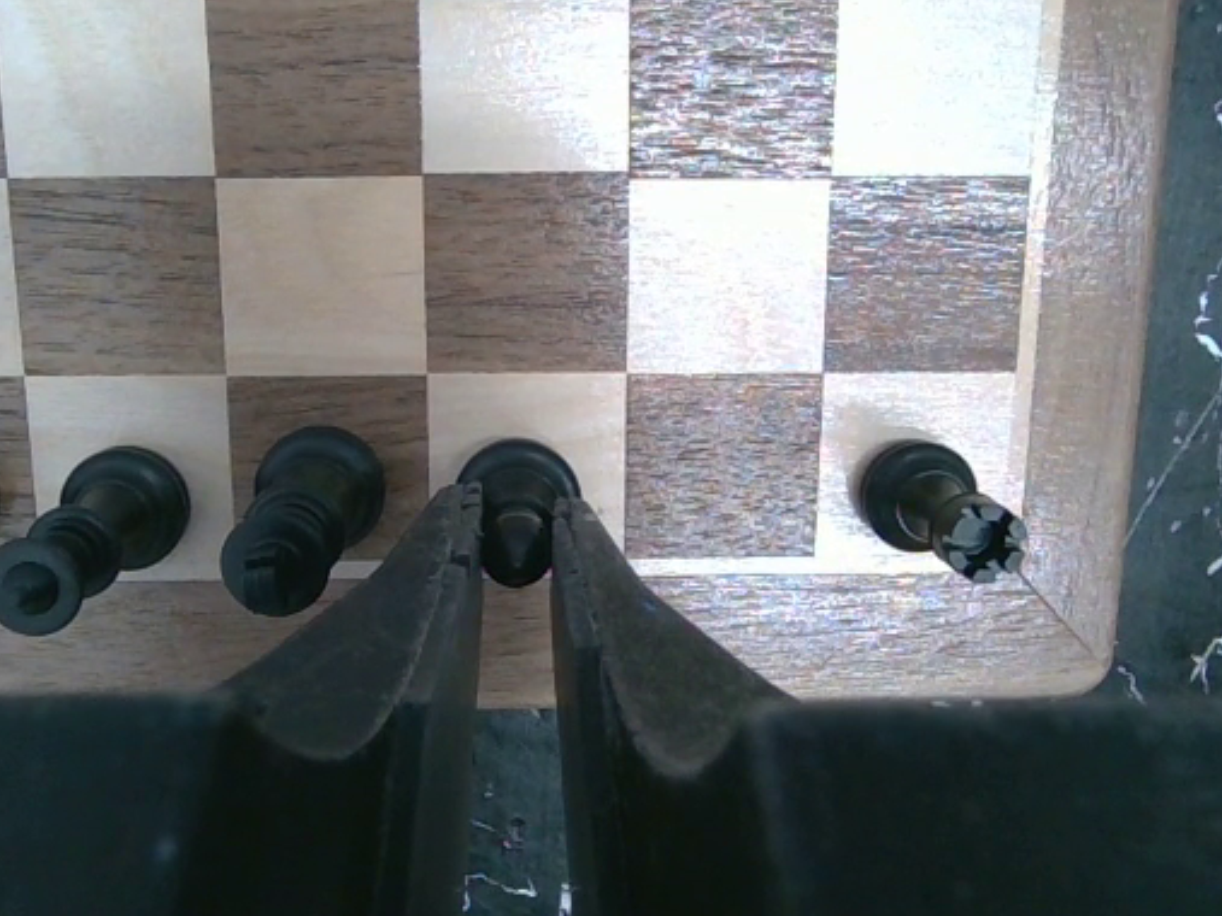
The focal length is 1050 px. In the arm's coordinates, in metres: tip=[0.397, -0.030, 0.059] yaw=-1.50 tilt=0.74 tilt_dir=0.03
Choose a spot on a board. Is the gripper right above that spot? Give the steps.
Board: pixel (177, 128)
Going straight down, the gripper lands at: (514, 517)
Gap right in the image ≈ -0.049 m
Gap up in the image ≈ 0.056 m
Image right, in the arm's axes = (cos(yaw), sin(yaw)) = (cos(-1.50), sin(-1.50)) = (0.071, -0.997)
Image up, in the arm's axes = (-sin(yaw), cos(yaw)) = (0.997, 0.071)
Move = gap right * image right + gap up * image up = -0.049 * (0.071, -0.997) + 0.056 * (0.997, 0.071) = (0.052, 0.053) m
New position = tip + move = (0.397, -0.030) + (0.052, 0.053) = (0.449, 0.023) m
Length of the move = sqrt(0.052^2 + 0.053^2) = 0.074 m
Lined up (within 0.02 m)? 0.074 >= 0.02, so no
